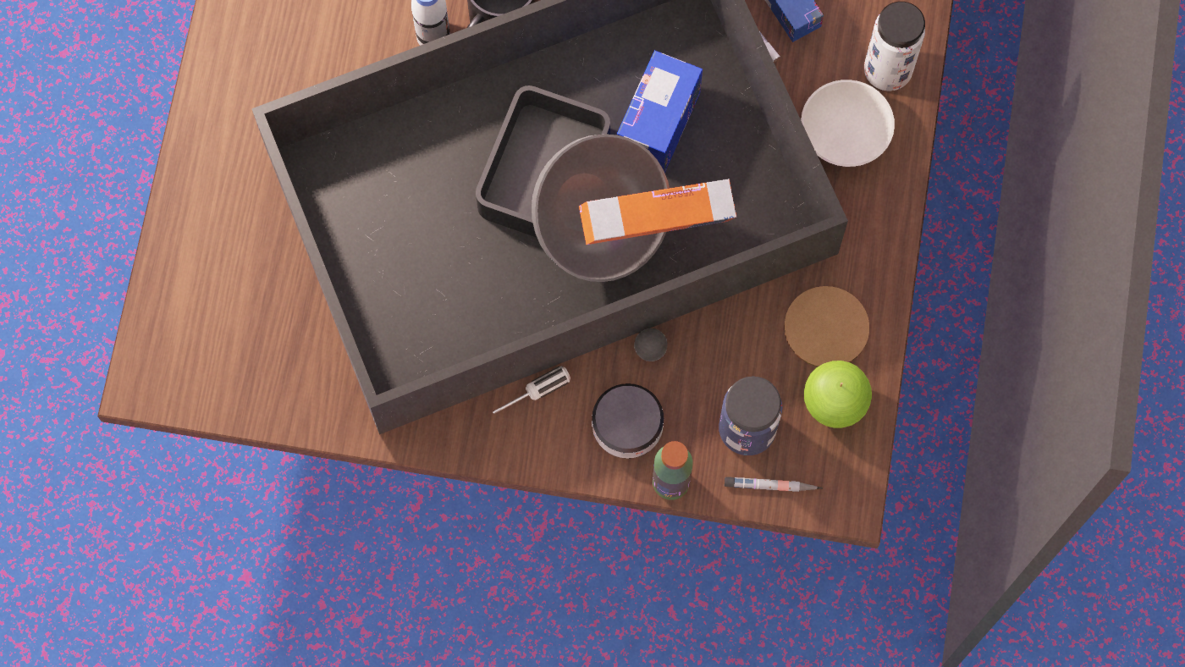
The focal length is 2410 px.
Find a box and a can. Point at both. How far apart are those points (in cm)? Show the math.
Box: at (662, 106), depth: about 291.6 cm
Can: at (627, 421), depth: about 284.8 cm
Gap in the image plane: about 38.1 cm
Depth gap = 291.6 - 284.8 = 6.8 cm
Distance = sqrt(gap in the image plane^2 + depth gap^2) = sqrt(38.1^2 + 6.8^2) = 38.7 cm
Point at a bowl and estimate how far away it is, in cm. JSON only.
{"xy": [590, 181], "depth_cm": 289.7}
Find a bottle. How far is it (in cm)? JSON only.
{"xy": [672, 471], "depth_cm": 274.9}
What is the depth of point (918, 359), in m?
3.599
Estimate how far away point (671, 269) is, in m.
2.937
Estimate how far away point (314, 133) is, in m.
2.983
